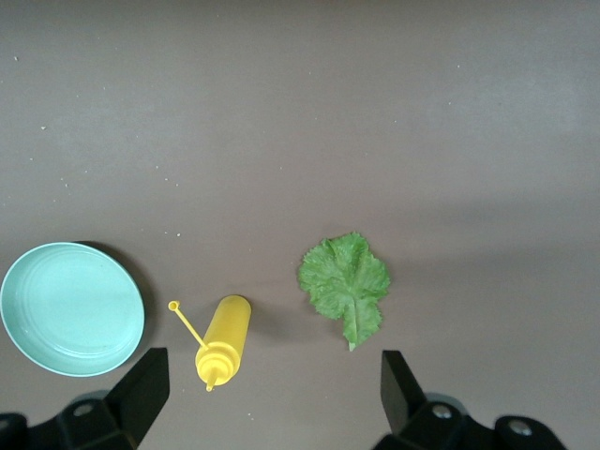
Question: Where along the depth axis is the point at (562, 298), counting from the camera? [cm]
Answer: 51.3 centimeters

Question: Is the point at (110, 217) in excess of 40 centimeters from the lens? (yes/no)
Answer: Yes

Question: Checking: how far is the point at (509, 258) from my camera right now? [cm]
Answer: 50.3 centimeters

